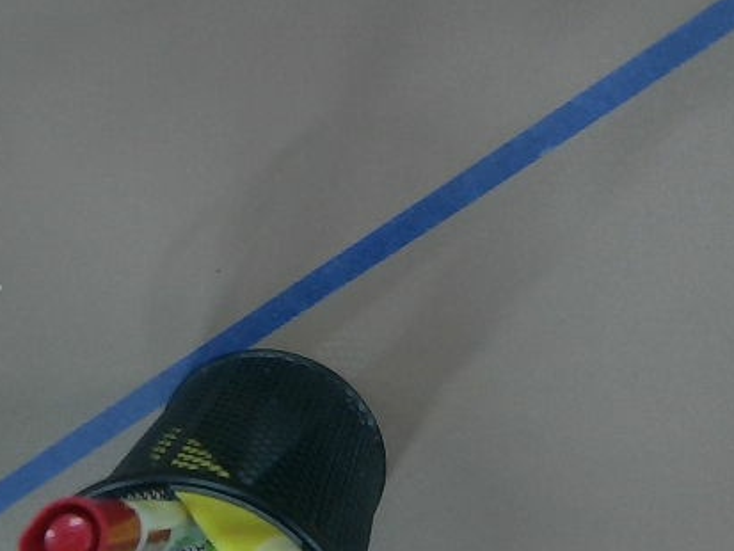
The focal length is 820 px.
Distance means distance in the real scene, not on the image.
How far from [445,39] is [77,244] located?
0.143m

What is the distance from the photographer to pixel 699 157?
0.254 metres

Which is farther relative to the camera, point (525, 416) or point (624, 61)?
point (525, 416)

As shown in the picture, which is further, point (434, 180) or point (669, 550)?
point (669, 550)

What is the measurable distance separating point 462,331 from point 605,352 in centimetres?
4.7

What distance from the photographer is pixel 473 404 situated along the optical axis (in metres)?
0.282

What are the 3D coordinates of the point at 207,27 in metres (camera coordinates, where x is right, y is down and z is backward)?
(-0.051, -0.080, -0.260)

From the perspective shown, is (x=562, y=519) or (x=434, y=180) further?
(x=562, y=519)

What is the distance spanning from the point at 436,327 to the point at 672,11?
0.123 meters

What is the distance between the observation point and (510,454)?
0.285 metres

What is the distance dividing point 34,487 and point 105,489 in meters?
0.133

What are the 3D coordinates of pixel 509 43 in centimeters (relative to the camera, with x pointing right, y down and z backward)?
(4.4, -7.2, -25.2)

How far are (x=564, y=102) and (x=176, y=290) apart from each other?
0.470 feet

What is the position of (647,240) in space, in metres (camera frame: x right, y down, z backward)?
(0.090, -0.011, -0.262)

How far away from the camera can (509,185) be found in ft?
0.862

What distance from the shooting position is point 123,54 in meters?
0.265

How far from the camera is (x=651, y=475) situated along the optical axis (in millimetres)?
282

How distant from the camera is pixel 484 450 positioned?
0.939ft

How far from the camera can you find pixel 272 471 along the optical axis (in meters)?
0.212

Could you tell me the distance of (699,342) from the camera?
10.59 inches
